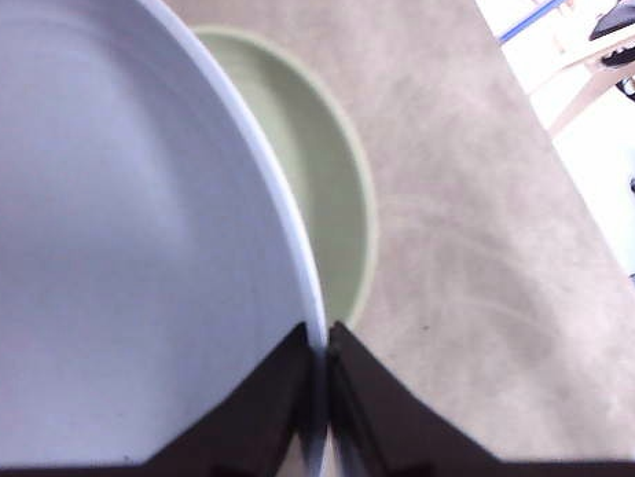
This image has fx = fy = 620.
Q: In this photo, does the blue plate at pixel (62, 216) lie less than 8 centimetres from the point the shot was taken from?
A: no
